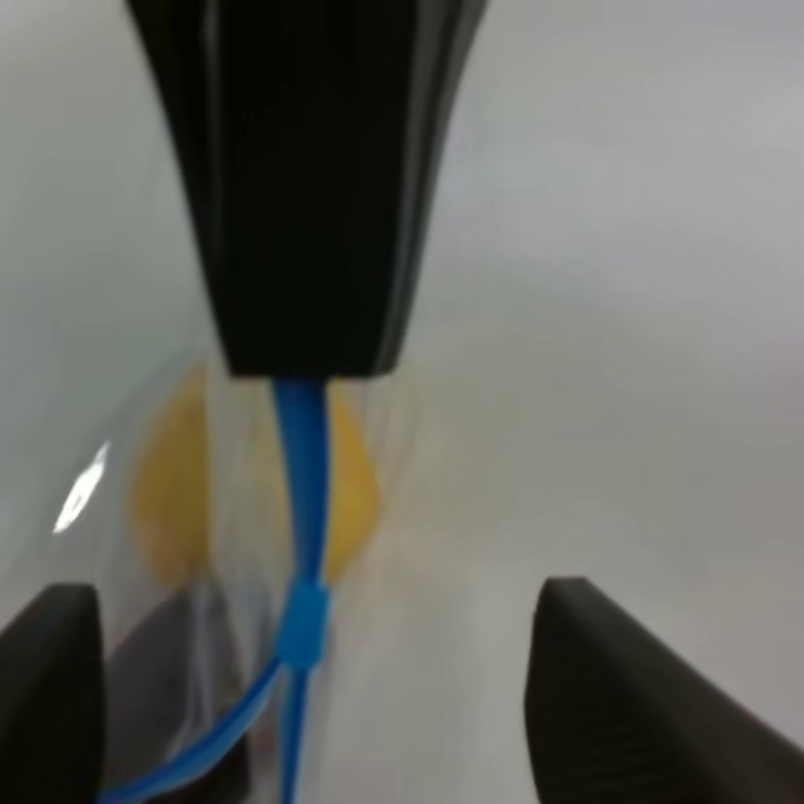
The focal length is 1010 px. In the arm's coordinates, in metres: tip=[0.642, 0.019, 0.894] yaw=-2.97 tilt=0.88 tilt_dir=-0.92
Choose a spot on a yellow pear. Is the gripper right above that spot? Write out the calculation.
Yellow pear: at (170, 484)
Where the gripper would land: (629, 725)
Offset right in the image ≈ -0.146 m
Offset up in the image ≈ 0.085 m
Image right, in the arm's axes = (cos(yaw), sin(yaw)) = (cos(-2.97), sin(-2.97)) = (-0.985, -0.171)
Image up, in the arm's axes = (-sin(yaw), cos(yaw)) = (0.171, -0.985)
Move = offset right * image right + offset up * image up = -0.146 * (-0.985, -0.171) + 0.085 * (0.171, -0.985) = (0.158, -0.059) m
Target = tip + move = (0.642, 0.019) + (0.158, -0.059) = (0.800, -0.040) m
Distance to move = sqrt(0.158^2 + (-0.059)^2) = 0.169 m
Lined up (within 0.02 m)? 0.169 >= 0.02, so no
